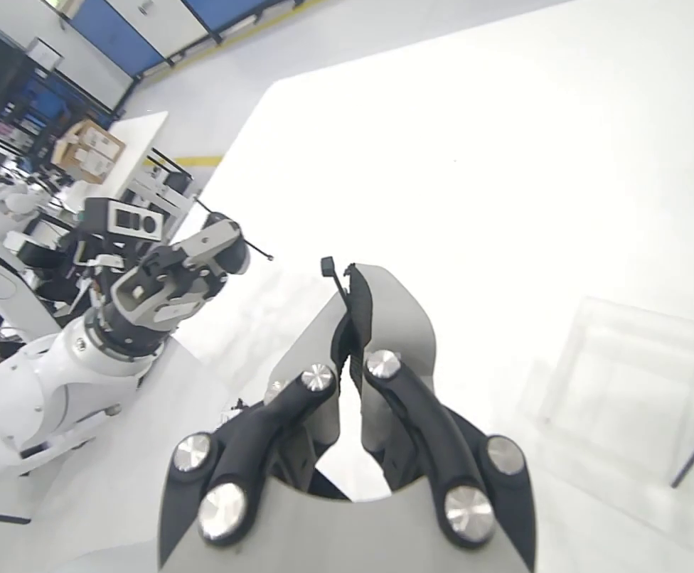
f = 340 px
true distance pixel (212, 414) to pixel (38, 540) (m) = 1.53
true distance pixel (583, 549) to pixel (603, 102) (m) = 0.36
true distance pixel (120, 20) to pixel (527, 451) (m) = 5.31
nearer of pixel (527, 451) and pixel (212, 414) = pixel (527, 451)
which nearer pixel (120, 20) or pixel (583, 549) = pixel (583, 549)
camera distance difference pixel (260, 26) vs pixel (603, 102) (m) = 2.43
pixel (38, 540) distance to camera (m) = 1.83
